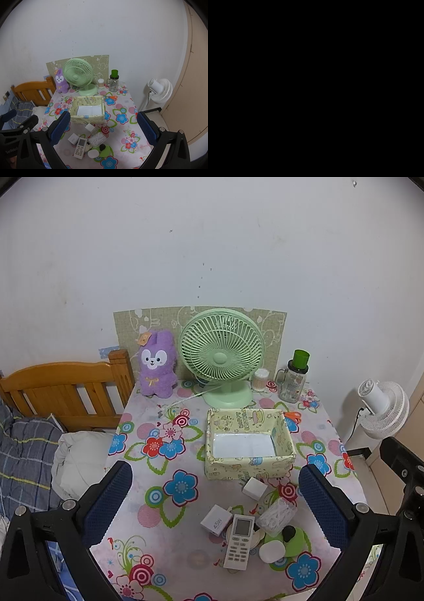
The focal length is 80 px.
Quick one: depth of the pale green patterned box at (87, 118)?
Looks like 15.8 inches.
Quick one: depth of the surface at (144, 131)?
Looks like 3.1 inches.
Quick one: depth of the white remote at (80, 147)?
Looks like 12.2 inches.
